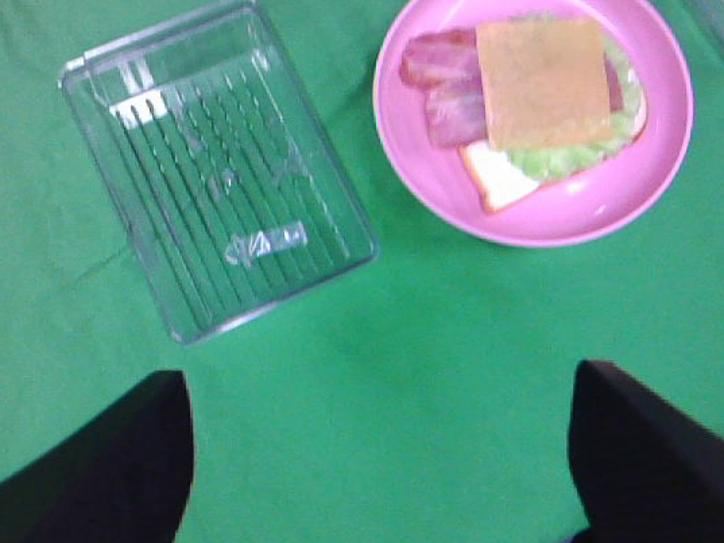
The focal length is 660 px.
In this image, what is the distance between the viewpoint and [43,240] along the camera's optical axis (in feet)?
1.468

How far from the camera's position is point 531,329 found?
17.33 inches

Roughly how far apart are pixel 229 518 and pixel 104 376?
119 millimetres

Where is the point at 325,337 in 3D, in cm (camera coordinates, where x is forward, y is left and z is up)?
(43.9, 2.4, -4.3)

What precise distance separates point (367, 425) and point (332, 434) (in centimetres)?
2.3

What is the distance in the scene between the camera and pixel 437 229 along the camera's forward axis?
449 mm

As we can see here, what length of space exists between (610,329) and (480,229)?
0.113 m

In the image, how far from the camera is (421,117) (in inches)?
17.92

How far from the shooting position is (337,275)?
17.42 inches

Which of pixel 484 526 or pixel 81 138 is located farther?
pixel 81 138

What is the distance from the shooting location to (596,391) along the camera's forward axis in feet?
0.354

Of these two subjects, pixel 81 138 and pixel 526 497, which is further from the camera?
pixel 81 138

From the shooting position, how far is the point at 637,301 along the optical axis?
1.455ft

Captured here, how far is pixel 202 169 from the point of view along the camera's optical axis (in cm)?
45.4

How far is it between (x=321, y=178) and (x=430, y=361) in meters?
0.144

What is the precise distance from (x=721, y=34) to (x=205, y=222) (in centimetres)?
38.8

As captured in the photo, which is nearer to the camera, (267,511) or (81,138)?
(267,511)

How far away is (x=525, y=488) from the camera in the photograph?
427 millimetres

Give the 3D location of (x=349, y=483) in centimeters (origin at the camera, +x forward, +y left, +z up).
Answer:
(42.7, 0.7, -13.2)

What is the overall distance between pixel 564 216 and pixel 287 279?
0.620ft

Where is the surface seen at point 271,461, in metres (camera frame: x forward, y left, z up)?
(0.428, 0.057, -0.119)
